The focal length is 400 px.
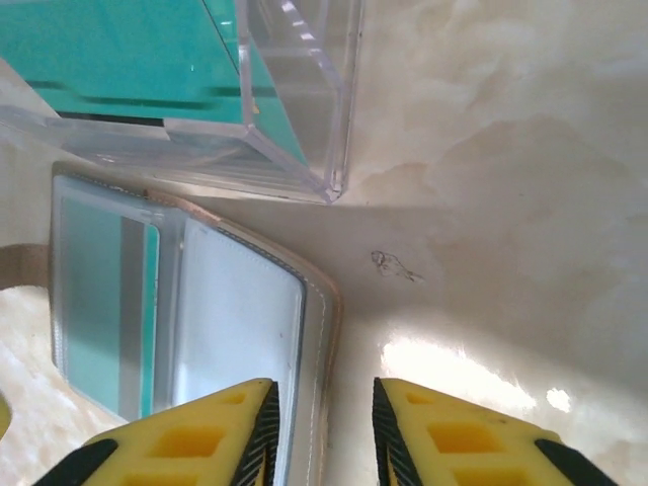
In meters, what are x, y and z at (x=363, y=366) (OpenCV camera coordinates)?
(0.013, 0.038, 0.128)

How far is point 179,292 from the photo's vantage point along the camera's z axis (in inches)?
5.70

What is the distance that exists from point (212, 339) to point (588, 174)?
0.124 meters

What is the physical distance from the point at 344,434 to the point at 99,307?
112 mm

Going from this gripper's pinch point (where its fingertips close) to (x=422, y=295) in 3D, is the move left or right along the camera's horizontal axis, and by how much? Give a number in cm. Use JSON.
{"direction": "right", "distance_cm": 2.8}

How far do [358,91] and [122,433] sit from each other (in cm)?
9.9

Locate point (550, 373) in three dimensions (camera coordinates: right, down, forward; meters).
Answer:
(0.060, 0.033, 0.104)

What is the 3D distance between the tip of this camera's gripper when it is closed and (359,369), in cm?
3.7

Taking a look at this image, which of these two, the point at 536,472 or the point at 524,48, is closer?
the point at 536,472

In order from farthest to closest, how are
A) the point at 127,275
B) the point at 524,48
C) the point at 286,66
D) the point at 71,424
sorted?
the point at 71,424 → the point at 127,275 → the point at 286,66 → the point at 524,48

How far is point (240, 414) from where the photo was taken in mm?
73

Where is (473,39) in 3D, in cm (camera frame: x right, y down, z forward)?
(3.7, -5.1, 9.8)

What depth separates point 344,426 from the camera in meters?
0.135

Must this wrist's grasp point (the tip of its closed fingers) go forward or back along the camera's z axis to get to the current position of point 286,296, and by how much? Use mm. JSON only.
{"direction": "forward", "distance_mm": 34}

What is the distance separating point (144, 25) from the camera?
0.086m

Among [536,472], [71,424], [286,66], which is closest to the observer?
[536,472]

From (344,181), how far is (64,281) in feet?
0.447

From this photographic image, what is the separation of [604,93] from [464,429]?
80 mm

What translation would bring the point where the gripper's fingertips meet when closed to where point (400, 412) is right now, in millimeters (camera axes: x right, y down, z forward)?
(13, -5, -20)

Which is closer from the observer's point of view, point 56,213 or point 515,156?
point 515,156

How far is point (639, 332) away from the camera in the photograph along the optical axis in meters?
0.094

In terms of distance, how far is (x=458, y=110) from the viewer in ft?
0.336

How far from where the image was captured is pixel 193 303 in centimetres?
14.3

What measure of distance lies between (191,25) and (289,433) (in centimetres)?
12.3

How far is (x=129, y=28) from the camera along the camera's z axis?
0.292 feet

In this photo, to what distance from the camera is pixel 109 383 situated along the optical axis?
0.172 meters

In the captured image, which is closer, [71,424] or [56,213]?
[56,213]
